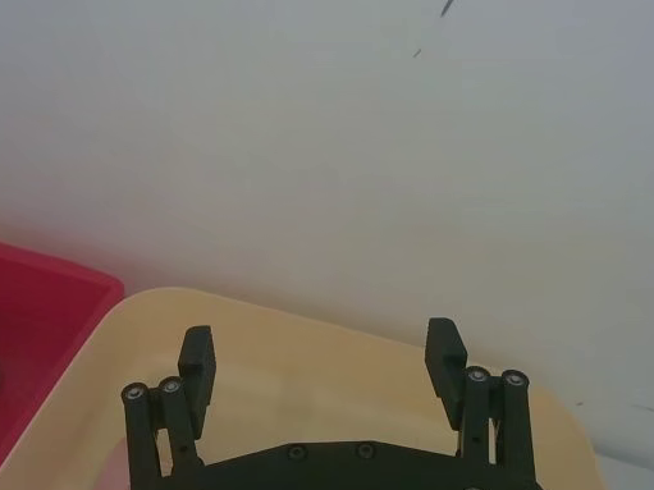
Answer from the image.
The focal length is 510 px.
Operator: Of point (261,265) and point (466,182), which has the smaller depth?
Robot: point (466,182)
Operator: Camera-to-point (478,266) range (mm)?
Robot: 363
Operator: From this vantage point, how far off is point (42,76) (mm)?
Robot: 333
